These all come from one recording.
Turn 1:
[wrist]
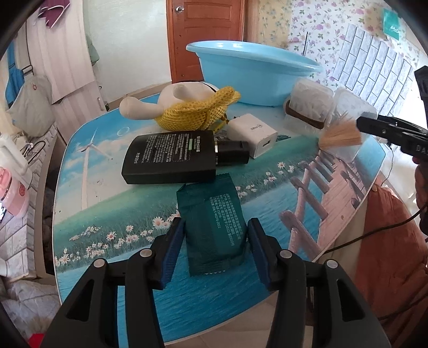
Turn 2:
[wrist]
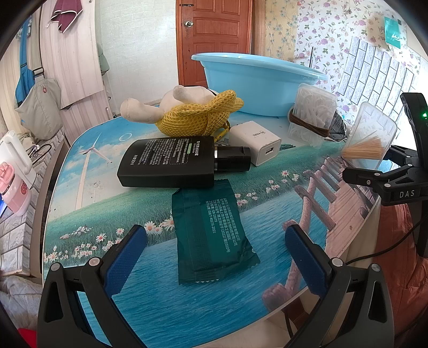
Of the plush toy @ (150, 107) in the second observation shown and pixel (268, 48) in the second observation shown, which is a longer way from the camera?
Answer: Pixel (268, 48) in the second observation shown.
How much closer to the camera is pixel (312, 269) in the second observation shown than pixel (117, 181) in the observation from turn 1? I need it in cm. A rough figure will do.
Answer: 9 cm.
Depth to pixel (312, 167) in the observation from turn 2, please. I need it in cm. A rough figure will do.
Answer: 17 cm.
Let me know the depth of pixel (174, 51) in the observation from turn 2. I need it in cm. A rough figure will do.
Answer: 118 cm.
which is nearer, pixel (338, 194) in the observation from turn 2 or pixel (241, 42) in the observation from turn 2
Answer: Pixel (338, 194) in the observation from turn 2.
